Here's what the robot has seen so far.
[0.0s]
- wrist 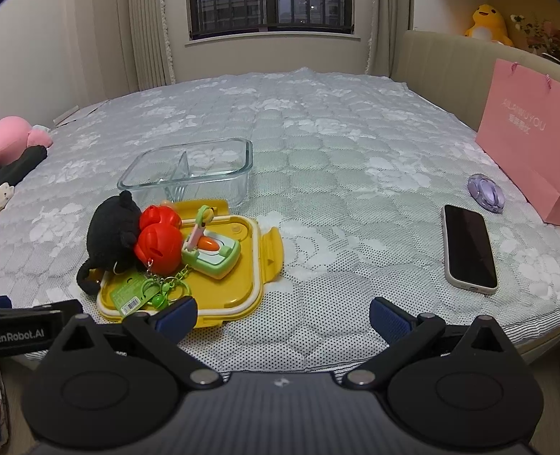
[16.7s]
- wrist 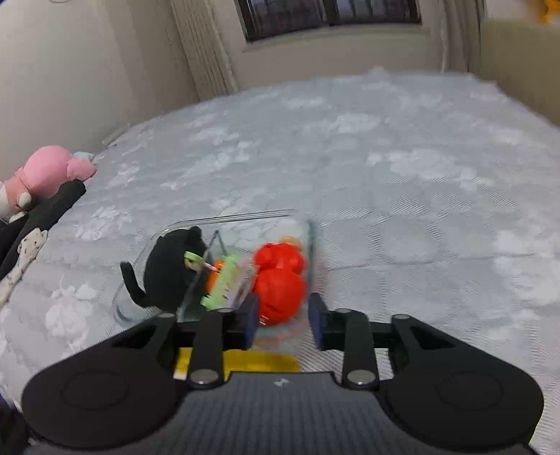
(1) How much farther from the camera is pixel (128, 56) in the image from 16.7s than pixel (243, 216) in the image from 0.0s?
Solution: 94.5 cm
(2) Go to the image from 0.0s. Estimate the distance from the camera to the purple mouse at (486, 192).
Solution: About 34.1 cm
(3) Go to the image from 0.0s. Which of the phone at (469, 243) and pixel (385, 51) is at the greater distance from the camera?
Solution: Pixel (385, 51)
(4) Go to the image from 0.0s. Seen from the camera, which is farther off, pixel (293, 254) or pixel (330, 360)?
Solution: Pixel (293, 254)
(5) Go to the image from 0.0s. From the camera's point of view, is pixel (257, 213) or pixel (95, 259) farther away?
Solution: Pixel (257, 213)
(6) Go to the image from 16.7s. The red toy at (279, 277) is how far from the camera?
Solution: About 21.3 cm
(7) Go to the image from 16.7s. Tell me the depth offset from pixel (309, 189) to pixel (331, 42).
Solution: About 123.2 cm
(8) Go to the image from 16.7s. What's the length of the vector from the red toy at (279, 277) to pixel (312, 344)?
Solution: About 6.3 cm
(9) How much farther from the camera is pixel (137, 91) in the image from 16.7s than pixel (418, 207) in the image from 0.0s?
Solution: 105.8 cm
